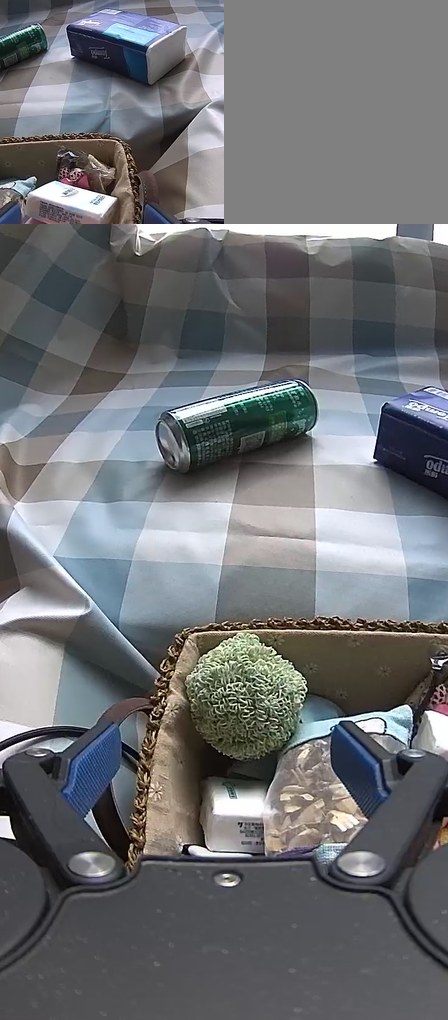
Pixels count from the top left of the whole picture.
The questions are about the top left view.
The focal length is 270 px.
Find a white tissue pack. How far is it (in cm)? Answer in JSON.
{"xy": [72, 208], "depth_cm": 22.7}
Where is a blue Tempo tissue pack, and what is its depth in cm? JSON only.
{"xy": [128, 43], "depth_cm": 32.3}
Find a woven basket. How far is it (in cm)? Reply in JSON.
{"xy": [42, 140], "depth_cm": 30.5}
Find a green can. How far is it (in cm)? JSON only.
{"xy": [8, 50], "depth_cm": 43.0}
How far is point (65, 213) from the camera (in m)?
0.228
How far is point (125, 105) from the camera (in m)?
0.325
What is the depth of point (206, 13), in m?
0.485
